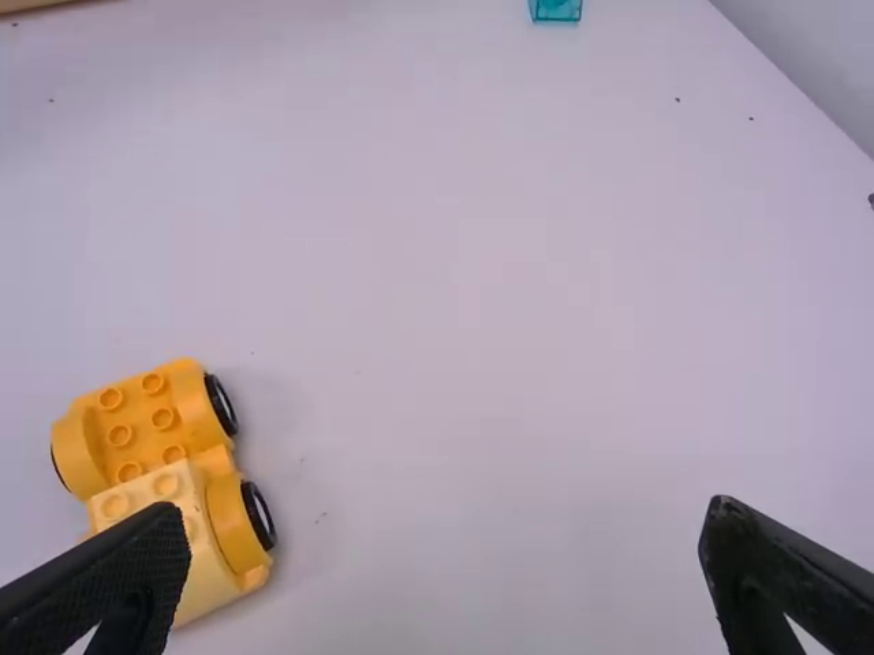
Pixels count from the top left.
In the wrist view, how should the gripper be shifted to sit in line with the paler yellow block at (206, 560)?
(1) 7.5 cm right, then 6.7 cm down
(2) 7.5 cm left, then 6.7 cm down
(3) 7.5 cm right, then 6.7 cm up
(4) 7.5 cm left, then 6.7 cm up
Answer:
(2) 7.5 cm left, then 6.7 cm down
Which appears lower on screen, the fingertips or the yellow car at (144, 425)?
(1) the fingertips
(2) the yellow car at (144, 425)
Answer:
(1) the fingertips
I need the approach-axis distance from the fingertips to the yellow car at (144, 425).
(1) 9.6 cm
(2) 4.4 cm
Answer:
(1) 9.6 cm
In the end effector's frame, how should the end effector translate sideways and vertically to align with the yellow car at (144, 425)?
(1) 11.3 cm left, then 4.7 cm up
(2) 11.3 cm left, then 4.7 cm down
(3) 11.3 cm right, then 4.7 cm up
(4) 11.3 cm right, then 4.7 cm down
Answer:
(2) 11.3 cm left, then 4.7 cm down
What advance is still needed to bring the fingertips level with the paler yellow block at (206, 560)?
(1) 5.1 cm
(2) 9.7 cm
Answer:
(1) 5.1 cm
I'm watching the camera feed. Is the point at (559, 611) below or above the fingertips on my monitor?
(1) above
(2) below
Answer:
(2) below
